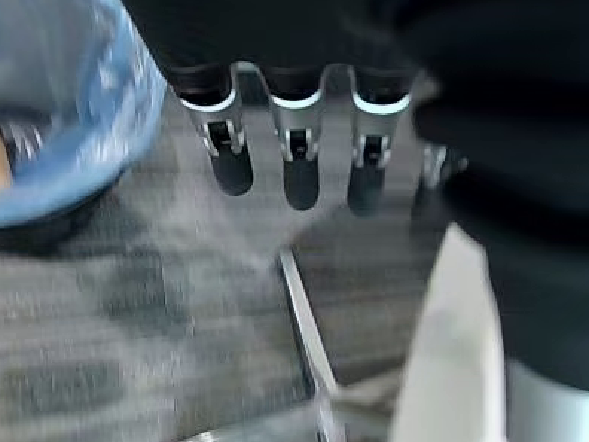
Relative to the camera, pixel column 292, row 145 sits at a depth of 18.6 cm.
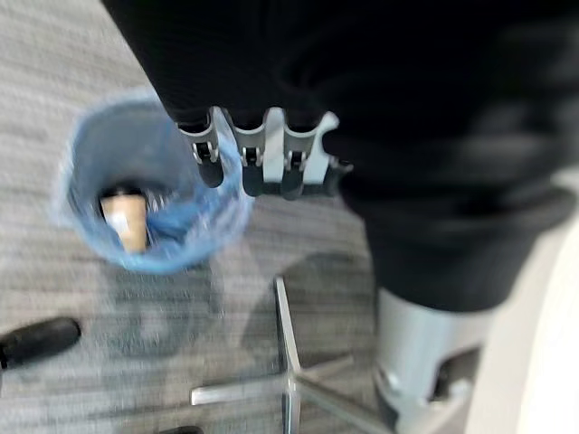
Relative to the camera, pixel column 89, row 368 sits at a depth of 50.6 cm.
